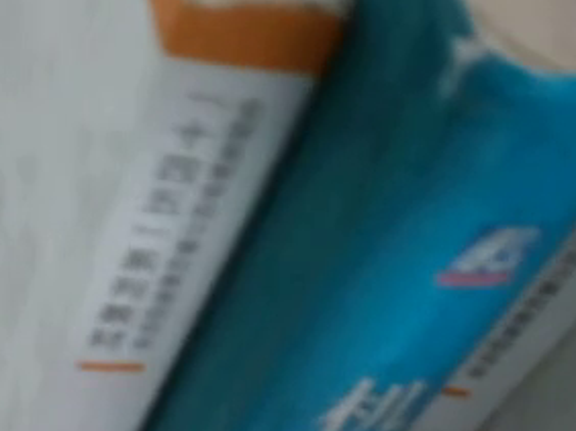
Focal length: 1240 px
the surface at (x=368, y=315) depth (cm):
9.5
more distant of the surface at (x=497, y=86) / the surface at (x=307, y=372):
surface at (x=307, y=372)
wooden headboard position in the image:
Can't see any wooden headboard.
thick blue-spined book (x, y):
(x=382, y=368)
